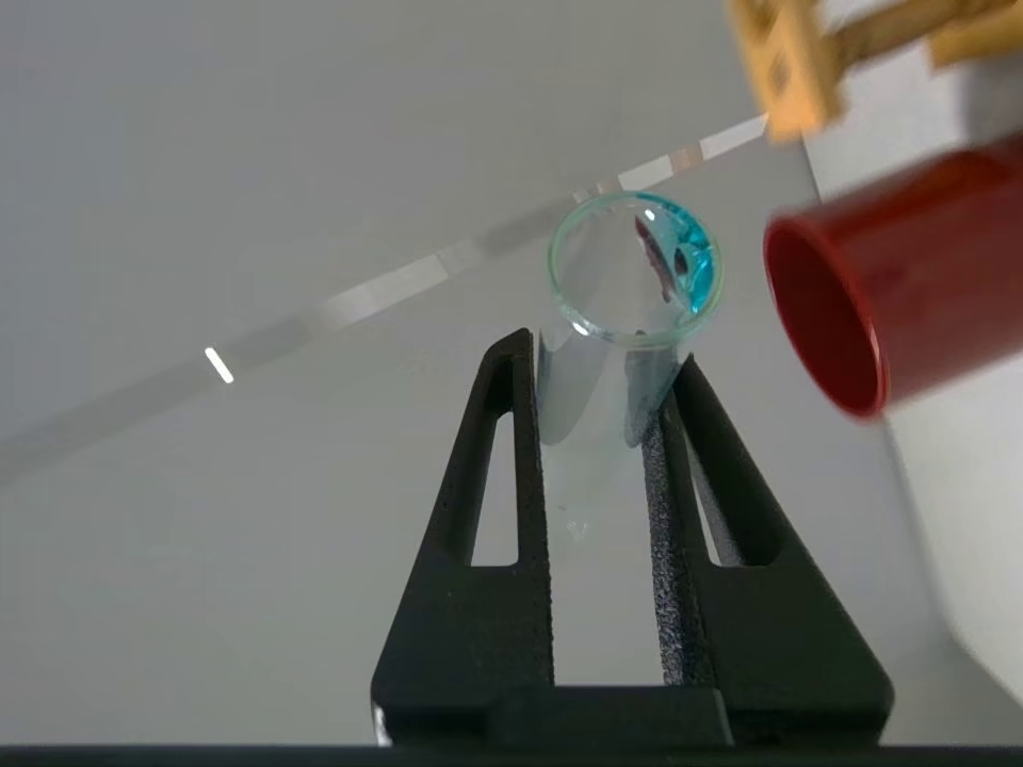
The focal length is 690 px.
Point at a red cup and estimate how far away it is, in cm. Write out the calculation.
Position in the image: (932, 270)
Edge pixels: (912, 167), (996, 359)
Span in pixels = √((996 - 912)² + (359 - 167)²) = 210 px
Real span ≈ 7.0 cm
Depth = focal length × real span / span in pixels = 690 × 7.0 / 210 = 23.0 cm
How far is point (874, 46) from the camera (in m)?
0.20
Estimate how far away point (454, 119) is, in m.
0.40
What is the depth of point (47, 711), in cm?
48.1
